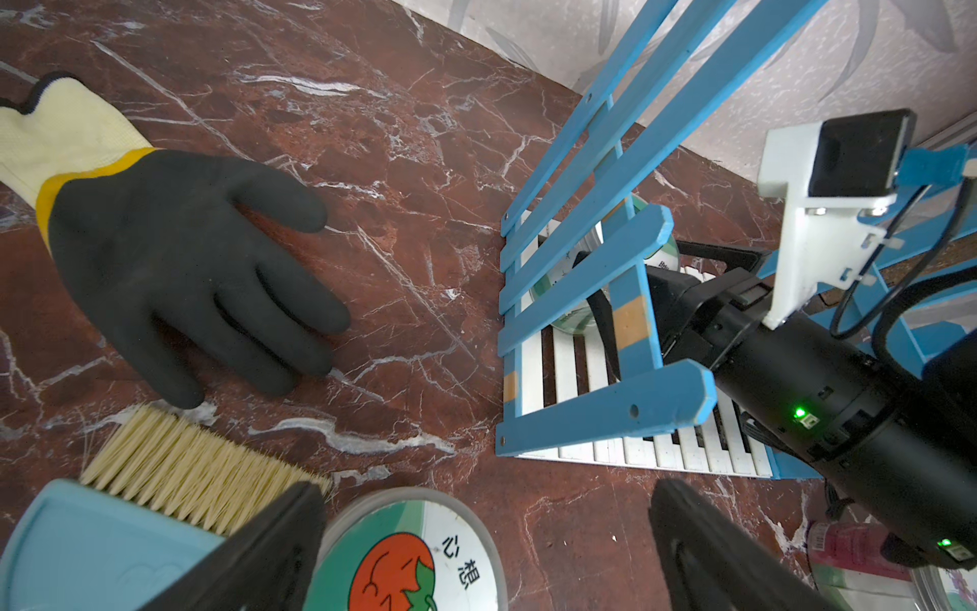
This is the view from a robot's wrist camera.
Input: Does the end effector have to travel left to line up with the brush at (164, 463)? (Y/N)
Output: Y.
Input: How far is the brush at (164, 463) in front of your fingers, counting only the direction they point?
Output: I'd say 6 cm.
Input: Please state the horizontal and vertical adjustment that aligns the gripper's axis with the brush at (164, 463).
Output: It's 16 cm to the left and 6 cm down.
